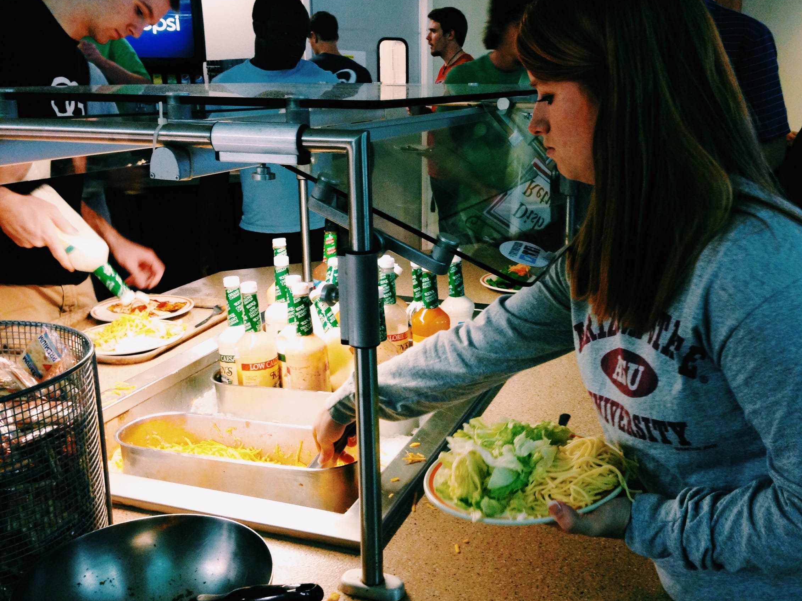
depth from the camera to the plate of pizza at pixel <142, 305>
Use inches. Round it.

About 77 inches from the camera.

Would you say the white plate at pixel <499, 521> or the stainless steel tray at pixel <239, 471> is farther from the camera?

That's the stainless steel tray.

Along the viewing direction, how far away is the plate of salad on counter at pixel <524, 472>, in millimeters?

About 1081 millimeters from the camera.

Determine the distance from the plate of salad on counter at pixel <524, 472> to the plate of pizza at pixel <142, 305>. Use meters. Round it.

The distance is about 1.12 meters.

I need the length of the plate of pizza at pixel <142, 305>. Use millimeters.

Probably 206 millimeters.

